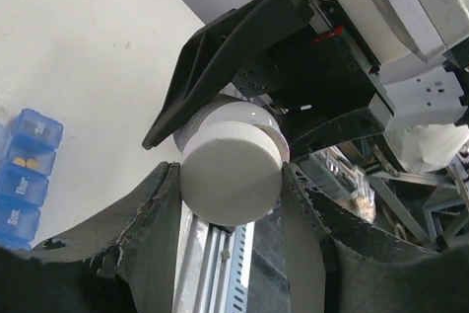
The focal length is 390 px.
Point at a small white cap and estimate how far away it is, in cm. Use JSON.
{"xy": [230, 172], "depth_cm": 13.9}
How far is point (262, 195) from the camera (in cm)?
14.3
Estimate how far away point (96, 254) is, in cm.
4.0
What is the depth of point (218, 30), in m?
0.230
